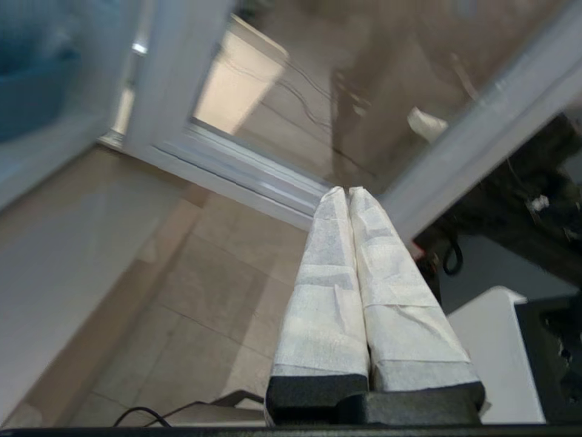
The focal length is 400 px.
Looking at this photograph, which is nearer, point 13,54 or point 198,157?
point 13,54

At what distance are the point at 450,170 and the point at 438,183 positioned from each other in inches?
0.88

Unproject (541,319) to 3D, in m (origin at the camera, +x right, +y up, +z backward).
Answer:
(0.183, -0.074, -0.276)

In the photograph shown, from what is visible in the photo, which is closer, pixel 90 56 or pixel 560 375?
pixel 560 375

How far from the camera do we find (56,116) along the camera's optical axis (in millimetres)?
405

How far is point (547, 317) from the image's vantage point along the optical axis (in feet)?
0.916

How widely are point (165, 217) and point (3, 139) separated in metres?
0.174

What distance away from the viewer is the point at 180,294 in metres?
1.359

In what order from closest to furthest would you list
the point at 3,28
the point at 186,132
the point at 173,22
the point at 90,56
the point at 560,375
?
the point at 560,375 → the point at 3,28 → the point at 173,22 → the point at 90,56 → the point at 186,132

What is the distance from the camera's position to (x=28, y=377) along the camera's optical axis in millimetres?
320

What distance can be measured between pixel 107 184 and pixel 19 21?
0.613 feet

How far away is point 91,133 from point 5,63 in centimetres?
11.8

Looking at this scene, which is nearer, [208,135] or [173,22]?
[173,22]

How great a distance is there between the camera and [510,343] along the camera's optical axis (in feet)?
0.944

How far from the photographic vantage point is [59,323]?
0.355m

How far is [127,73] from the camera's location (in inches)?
16.03

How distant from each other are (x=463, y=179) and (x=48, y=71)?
1.393ft

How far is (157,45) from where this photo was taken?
37.9cm

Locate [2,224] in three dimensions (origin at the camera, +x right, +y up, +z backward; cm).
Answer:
(-27.0, -0.6, -38.3)

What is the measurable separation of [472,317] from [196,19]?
361 millimetres

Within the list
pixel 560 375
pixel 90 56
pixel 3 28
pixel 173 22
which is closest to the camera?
pixel 560 375

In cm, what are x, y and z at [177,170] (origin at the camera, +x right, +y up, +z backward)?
(-13.5, 5.7, -48.1)

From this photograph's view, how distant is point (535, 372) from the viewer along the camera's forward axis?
0.259 m
